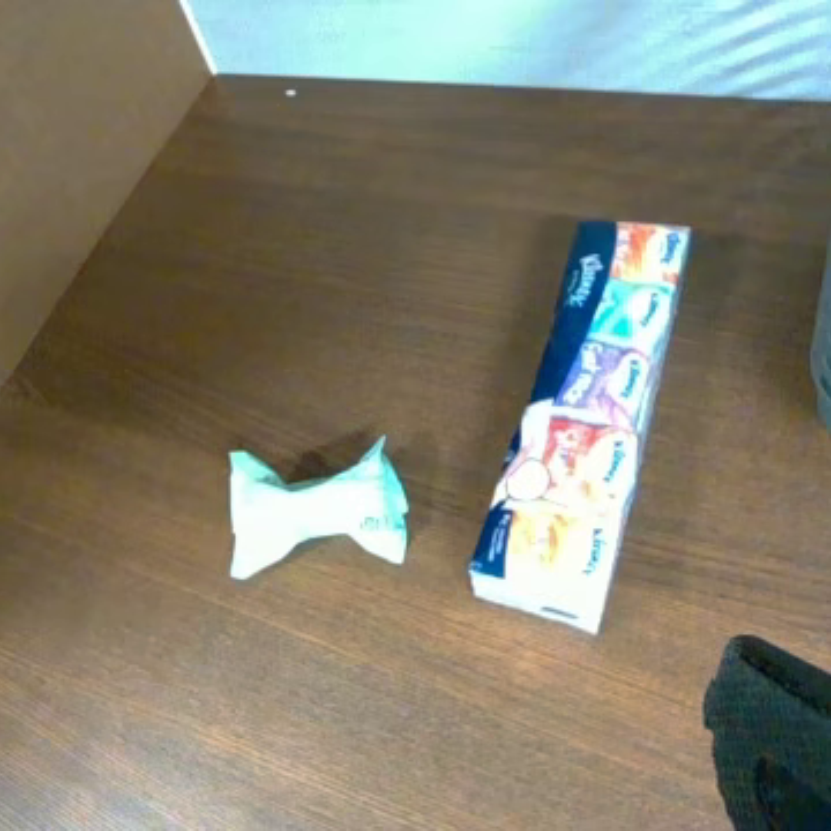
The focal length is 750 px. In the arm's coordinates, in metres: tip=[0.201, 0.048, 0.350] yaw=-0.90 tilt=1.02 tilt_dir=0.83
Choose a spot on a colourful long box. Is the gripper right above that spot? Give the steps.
Colourful long box: pixel (543, 562)
Going straight down, the gripper lands at: (515, 823)
Offset right in the image ≈ 0.031 m
Offset up in the image ≈ 0.123 m
Image right, in the arm's axes = (cos(yaw), sin(yaw)) = (cos(-0.90), sin(-0.90)) = (0.622, -0.783)
Image up, in the arm's axes = (-sin(yaw), cos(yaw)) = (0.783, 0.622)
Move = offset right × image right + offset up × image up = 0.031 × (0.622, -0.783) + 0.123 × (0.783, 0.622) = (0.116, 0.052) m
New position = tip + move = (0.201, 0.048) + (0.116, 0.052) = (0.317, 0.100) m
Distance to move = √(0.116² + 0.052²) = 0.127 m
Lined up (within 0.02 m)? 0.127 ≥ 0.02, so no
